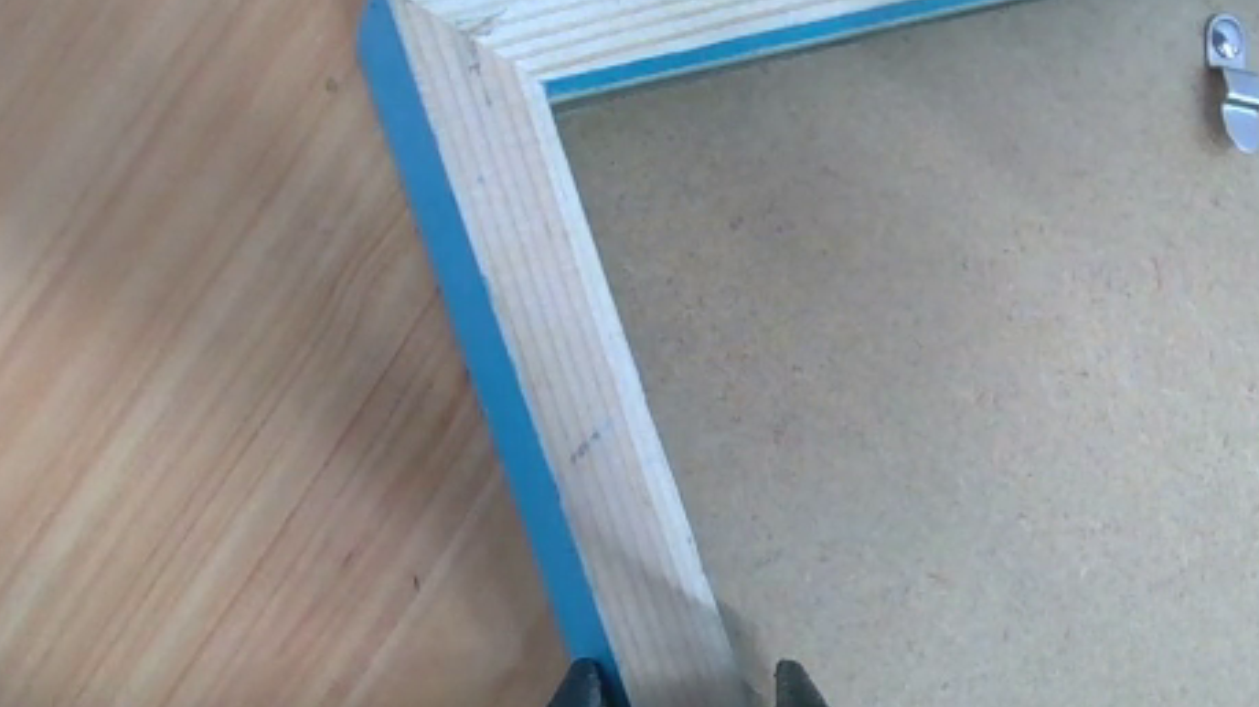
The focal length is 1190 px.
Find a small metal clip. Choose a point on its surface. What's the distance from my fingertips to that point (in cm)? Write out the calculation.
Where the fingertips would meet: pixel (700, 681), depth ~ 14.9 cm
Small metal clip: pixel (1221, 39), depth ~ 18.5 cm
Forward = object depth - fingertip depth = 18.5 - 14.9 = 3.6 cm
Right of the fingertips ~ 8.2 cm
Down from the fingertips ~ -9.6 cm
Straight-line distance = sqrt(forward**2 + right**2 + down**2) = sqrt(3.6**2 + 8.2**2 + (-9.6)**2) = 13.1 cm
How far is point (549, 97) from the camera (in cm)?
14.0
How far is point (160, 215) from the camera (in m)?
0.136
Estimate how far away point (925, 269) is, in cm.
16.6
